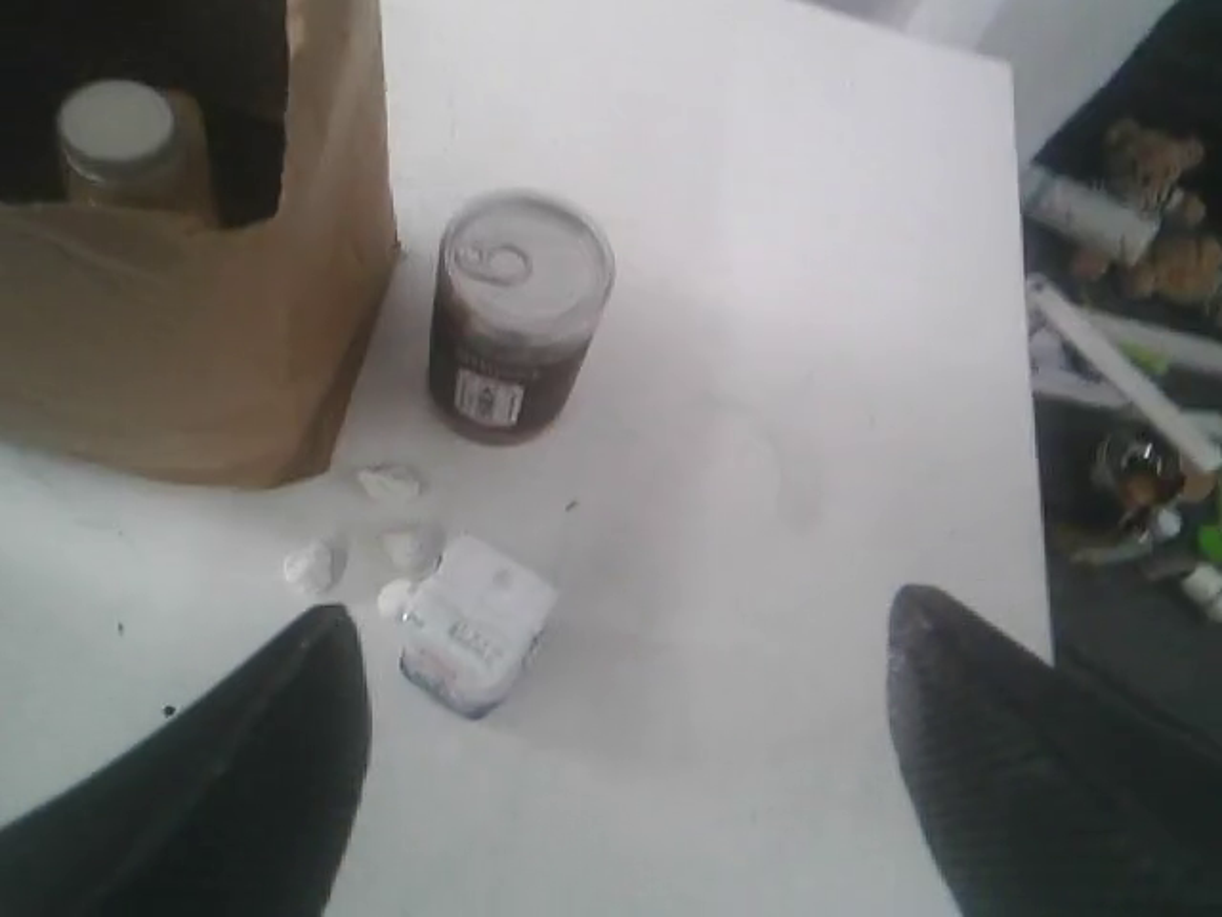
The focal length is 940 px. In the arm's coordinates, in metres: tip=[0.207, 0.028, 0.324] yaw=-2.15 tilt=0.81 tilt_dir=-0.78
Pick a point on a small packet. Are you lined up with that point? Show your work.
Small packet: pixel (474, 619)
Spot straight below the gripper: (440, 803)
Offset right in the image ≈ 0.000 m
Offset up in the image ≈ 0.055 m
Image right, in the arm's axes = (cos(yaw), sin(yaw)) = (cos(-2.15), sin(-2.15)) = (-0.547, -0.837)
Image up, in the arm's axes = (-sin(yaw), cos(yaw)) = (0.837, -0.547)
Move = offset right × image right + offset up × image up = 0.000 × (-0.547, -0.837) + 0.055 × (0.837, -0.547) = (0.046, -0.030) m
Target = tip + move = (0.207, 0.028) + (0.046, -0.030) = (0.253, -0.002) m
Distance to move = √(0.046² + (-0.030)²) = 0.055 m
Lined up (within 0.02 m)? 0.055 ≥ 0.02, so no
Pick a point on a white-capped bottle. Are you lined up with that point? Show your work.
White-capped bottle: pixel (132, 144)
Spot straight below the gripper: (440, 803)
Offset right in the image ≈ -0.131 m
Offset up in the image ≈ 0.200 m
Image right, in the arm's axes = (cos(yaw), sin(yaw)) = (cos(-2.15), sin(-2.15)) = (-0.547, -0.837)
Image up, in the arm's axes = (-sin(yaw), cos(yaw)) = (0.837, -0.547)
Move = offset right × image right + offset up × image up = -0.131 × (-0.547, -0.837) + 0.200 × (0.837, -0.547) = (0.239, 0.000) m
Target = tip + move = (0.207, 0.028) + (0.239, 0.000) = (0.446, 0.028) m
Distance to move = √(0.239² + 0.000²) = 0.239 m
Lined up (within 0.02 m)? 0.239 ≥ 0.02, so no
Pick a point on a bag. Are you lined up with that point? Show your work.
Bag: pixel (212, 325)
Spot straight below the gripper: (440, 803)
Offset right in the image ≈ -0.088 m
Offset up in the image ≈ 0.118 m
Image right, in the arm's axes = (cos(yaw), sin(yaw)) = (cos(-2.15), sin(-2.15)) = (-0.547, -0.837)
Image up, in the arm's axes = (-sin(yaw), cos(yaw)) = (0.837, -0.547)
Move = offset right × image right + offset up × image up = -0.088 × (-0.547, -0.837) + 0.118 × (0.837, -0.547) = (0.147, 0.009) m
Target = tip + move = (0.207, 0.028) + (0.147, 0.009) = (0.354, 0.037) m
Distance to move = √(0.147² + 0.009²) = 0.147 m
Lined up (within 0.02 m)? 0.147 ≥ 0.02, so no
